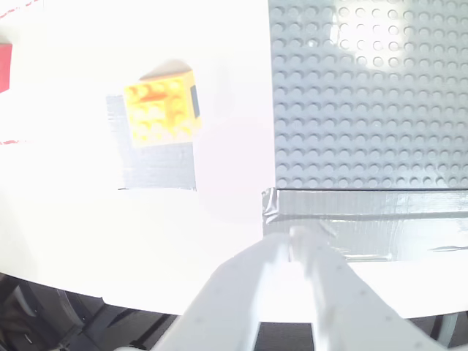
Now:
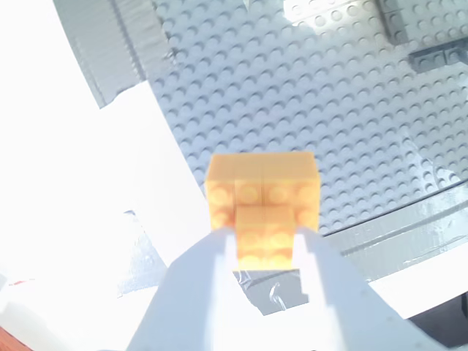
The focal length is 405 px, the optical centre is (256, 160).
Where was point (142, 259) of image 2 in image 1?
[170, 153]
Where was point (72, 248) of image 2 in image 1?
[95, 119]
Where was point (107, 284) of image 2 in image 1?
[115, 172]
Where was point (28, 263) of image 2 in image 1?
[33, 125]
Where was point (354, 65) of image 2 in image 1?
[454, 36]
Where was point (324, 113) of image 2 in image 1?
[416, 67]
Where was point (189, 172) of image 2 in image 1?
[268, 73]
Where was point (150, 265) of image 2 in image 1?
[176, 163]
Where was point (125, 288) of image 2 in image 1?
[133, 183]
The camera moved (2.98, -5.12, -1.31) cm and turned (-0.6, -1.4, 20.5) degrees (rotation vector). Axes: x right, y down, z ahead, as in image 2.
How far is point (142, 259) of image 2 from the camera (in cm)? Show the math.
Same point in image 1: (170, 153)
Lens distortion: too large to triangulate
Estimated depth ≈ 23.2 cm
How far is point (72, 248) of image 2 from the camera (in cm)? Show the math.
Same point in image 1: (95, 119)
Lens distortion: too large to triangulate
Estimated depth ≈ 23.3 cm
